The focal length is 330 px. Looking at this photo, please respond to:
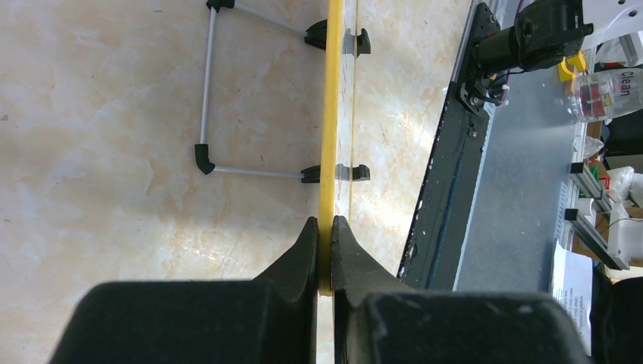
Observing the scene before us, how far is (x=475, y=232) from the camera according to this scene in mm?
531

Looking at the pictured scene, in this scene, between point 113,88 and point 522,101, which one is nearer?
point 113,88

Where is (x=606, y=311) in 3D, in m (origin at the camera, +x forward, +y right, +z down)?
(0.780, 0.674, 0.311)

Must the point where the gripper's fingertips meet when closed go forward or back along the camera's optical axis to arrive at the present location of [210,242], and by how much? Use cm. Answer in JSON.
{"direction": "forward", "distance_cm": 12.9}

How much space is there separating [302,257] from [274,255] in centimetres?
23.0

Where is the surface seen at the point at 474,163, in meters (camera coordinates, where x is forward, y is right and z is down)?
(0.535, 0.242, -0.031)

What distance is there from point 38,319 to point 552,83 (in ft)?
3.14

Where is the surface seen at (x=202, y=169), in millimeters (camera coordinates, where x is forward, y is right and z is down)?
(273, -103, -11)

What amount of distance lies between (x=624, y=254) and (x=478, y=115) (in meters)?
0.76

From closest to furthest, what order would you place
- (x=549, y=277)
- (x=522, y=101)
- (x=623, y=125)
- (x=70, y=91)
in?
(x=70, y=91), (x=522, y=101), (x=549, y=277), (x=623, y=125)

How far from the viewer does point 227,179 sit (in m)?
0.29

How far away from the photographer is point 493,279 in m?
0.56

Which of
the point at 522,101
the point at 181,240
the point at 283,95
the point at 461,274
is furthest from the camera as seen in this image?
the point at 522,101

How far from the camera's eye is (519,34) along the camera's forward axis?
1.514 feet

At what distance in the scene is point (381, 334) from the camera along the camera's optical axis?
0.102ft

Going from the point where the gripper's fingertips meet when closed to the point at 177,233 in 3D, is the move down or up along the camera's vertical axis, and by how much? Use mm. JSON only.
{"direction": "down", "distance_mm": 22}

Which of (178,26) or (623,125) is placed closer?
(178,26)

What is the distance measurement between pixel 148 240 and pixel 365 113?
26.7 cm

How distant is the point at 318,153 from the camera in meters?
0.35

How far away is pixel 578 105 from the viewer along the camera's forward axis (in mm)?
813

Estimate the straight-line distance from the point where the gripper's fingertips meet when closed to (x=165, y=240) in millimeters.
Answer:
168

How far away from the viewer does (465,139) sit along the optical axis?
521 millimetres

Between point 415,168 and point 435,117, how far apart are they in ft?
0.30

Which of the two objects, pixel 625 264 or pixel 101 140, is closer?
pixel 101 140

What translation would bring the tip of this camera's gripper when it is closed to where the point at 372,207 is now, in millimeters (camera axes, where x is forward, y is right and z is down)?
(248, 56, 11)

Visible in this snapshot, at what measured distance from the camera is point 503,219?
59.3 cm

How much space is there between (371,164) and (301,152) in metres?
0.10
